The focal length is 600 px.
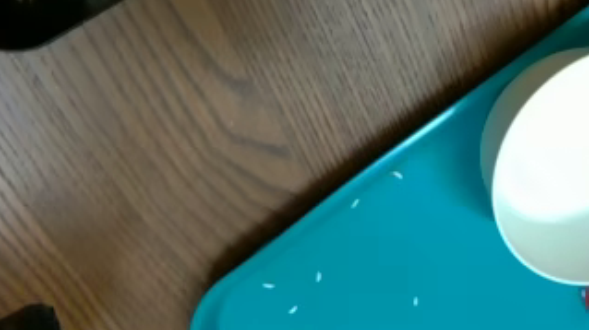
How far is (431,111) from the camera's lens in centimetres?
29.3

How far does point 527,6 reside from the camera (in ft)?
0.91

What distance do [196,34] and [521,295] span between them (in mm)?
231

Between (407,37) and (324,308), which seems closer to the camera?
(407,37)

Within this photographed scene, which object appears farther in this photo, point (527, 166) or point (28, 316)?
point (527, 166)

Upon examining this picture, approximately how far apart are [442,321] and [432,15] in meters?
0.17

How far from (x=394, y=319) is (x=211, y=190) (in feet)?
0.41

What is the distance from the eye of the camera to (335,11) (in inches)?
10.59

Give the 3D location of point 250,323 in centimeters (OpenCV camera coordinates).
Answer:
(-2.3, 8.3, 32.6)

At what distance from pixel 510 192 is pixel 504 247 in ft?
0.12

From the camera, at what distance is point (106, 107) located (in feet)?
0.91

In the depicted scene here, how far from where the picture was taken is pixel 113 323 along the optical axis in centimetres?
32.3

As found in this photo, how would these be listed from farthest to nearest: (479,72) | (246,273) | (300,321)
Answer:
1. (300,321)
2. (246,273)
3. (479,72)

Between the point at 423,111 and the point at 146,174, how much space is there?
0.448 ft

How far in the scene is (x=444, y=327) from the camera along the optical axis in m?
0.34

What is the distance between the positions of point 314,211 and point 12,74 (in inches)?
5.76

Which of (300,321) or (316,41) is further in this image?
(300,321)

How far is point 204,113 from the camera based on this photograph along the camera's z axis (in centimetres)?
28.2

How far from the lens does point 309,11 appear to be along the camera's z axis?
268 millimetres

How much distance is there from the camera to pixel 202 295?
1.056 feet

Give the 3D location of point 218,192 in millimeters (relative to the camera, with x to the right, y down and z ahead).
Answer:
(-36, 13, 299)

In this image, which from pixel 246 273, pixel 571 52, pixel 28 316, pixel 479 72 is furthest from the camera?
pixel 246 273

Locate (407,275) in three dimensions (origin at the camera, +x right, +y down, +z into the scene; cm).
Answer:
(6.1, 6.0, 32.5)
